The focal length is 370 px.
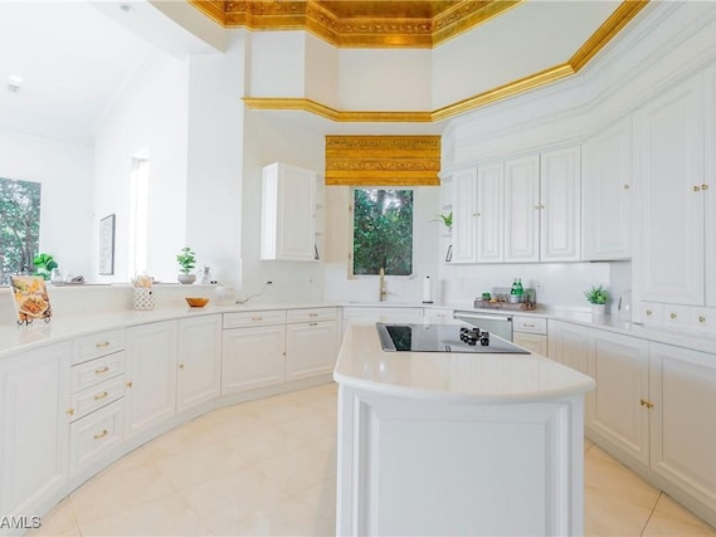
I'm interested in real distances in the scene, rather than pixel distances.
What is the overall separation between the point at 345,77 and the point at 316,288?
252cm

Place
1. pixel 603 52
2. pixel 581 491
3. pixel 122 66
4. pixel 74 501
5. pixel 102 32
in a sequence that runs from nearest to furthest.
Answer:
pixel 581 491
pixel 74 501
pixel 603 52
pixel 102 32
pixel 122 66

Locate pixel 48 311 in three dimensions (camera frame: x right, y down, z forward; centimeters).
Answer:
(-186, 26, 220)

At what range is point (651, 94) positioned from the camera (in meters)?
2.40

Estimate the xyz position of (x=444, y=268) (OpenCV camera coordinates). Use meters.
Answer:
(1.06, 0.00, 4.51)

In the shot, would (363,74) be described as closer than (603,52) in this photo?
No

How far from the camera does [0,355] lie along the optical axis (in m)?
1.40

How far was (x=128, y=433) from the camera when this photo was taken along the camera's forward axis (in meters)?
2.32

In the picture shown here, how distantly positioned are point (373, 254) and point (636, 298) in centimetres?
277

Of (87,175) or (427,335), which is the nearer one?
(427,335)

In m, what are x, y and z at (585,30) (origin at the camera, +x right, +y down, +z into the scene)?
(1.92, -2.00, 3.11)

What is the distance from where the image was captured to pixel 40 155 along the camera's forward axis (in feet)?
20.3

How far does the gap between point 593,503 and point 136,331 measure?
283 cm

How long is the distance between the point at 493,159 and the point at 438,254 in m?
1.28

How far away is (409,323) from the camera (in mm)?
2254

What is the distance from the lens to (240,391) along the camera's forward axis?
10.9 feet

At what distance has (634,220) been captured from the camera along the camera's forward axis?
2522 millimetres

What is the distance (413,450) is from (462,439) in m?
0.15

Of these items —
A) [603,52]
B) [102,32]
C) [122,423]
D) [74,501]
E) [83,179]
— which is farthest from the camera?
[83,179]

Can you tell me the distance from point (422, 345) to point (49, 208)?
24.0 ft

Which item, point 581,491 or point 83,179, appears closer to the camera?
point 581,491

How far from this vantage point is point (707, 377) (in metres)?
1.77

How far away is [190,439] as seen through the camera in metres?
2.62
